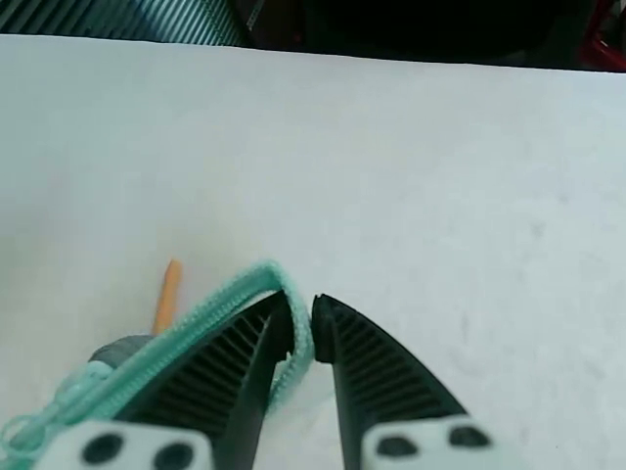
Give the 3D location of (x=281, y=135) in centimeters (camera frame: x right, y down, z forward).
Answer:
(-2.1, -7.5, 36.3)

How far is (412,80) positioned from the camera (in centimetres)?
36.2

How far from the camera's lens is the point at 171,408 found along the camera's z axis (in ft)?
0.287

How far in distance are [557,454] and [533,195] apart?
16.9 centimetres

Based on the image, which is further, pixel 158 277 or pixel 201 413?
pixel 158 277

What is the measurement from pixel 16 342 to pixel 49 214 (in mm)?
104

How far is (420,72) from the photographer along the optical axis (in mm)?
363

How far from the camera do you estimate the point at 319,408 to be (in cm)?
29.2

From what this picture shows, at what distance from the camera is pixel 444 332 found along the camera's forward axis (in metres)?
0.297

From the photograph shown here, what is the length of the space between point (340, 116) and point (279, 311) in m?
0.264

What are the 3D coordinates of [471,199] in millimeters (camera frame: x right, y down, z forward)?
(120, -21, 324)

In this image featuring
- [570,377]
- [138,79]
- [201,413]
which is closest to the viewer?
[201,413]

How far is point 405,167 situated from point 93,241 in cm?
25.4

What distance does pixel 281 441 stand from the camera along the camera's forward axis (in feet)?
0.948

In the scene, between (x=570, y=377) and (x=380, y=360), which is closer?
(x=380, y=360)

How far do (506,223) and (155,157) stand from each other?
0.281m

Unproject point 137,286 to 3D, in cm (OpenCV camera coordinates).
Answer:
(-13.0, 4.5, 34.0)

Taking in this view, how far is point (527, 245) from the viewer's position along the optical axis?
0.308 m

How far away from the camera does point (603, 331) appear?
28.5 centimetres

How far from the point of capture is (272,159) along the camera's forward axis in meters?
0.358

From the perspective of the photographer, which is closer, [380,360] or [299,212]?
[380,360]

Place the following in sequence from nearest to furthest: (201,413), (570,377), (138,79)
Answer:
(201,413) → (570,377) → (138,79)

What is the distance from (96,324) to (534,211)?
330 mm
